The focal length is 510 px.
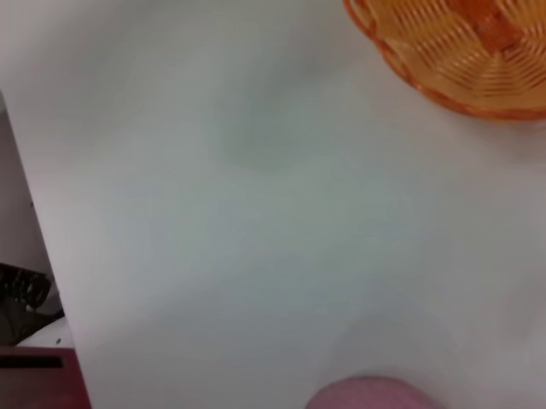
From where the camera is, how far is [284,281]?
289 millimetres

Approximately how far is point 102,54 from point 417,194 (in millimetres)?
249

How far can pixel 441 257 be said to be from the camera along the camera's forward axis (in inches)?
10.54

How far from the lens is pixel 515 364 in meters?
0.244

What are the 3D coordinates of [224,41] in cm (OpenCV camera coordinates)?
(-3.6, -11.1, 35.1)

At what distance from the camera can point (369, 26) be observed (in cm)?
25.6

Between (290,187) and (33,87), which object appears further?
(33,87)

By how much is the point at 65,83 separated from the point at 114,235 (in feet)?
0.433

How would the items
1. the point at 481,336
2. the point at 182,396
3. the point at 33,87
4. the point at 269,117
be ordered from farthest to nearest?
the point at 33,87
the point at 269,117
the point at 182,396
the point at 481,336

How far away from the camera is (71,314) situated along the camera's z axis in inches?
12.70

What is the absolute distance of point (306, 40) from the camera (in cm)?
33.2

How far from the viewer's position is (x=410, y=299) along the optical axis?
0.266m

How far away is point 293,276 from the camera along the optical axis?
0.945 ft

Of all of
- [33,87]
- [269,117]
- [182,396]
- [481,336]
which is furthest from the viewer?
[33,87]

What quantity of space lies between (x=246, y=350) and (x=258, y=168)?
0.353 ft

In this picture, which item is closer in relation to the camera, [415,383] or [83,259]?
[415,383]

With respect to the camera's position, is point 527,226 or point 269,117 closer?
point 527,226

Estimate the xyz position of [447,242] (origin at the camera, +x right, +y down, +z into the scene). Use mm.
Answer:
(87, 19, 269)

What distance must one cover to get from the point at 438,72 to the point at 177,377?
21.5 centimetres

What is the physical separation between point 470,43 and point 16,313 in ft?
3.798

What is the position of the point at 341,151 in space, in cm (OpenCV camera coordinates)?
(3.7, -3.2, 30.3)

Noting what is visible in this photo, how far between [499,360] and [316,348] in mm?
89

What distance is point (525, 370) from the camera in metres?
0.242
